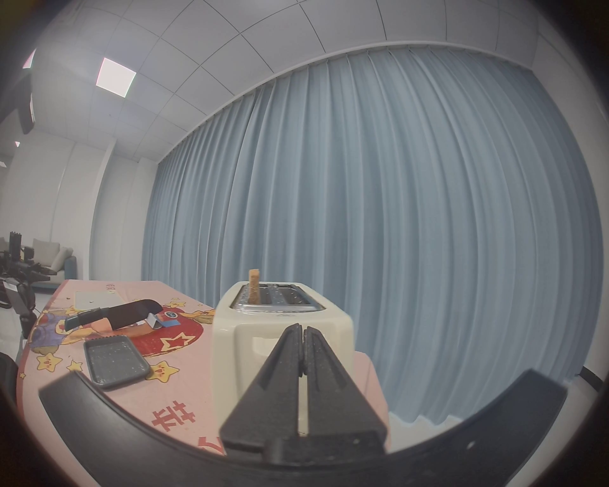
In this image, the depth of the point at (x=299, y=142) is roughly forty-one inches.
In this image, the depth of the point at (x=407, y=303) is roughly twenty-seven inches.
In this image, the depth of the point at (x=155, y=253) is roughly eighty-four inches.
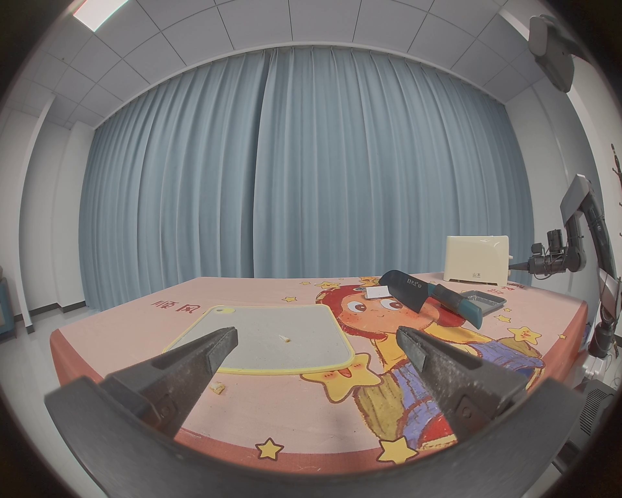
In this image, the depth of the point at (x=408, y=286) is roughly thirteen inches.
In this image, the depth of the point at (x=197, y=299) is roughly fifteen inches.
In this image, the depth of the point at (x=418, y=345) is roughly three inches.
